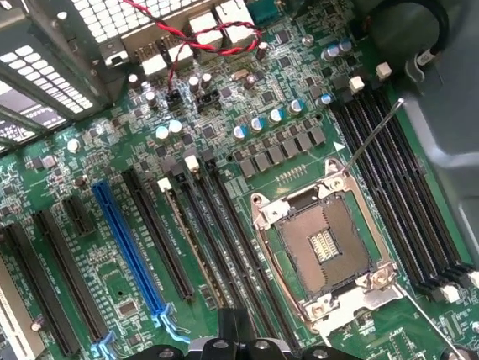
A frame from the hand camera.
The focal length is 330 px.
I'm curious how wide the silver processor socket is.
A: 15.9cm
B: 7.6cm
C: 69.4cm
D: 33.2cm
B
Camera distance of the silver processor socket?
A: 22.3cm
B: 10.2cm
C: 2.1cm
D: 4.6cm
A
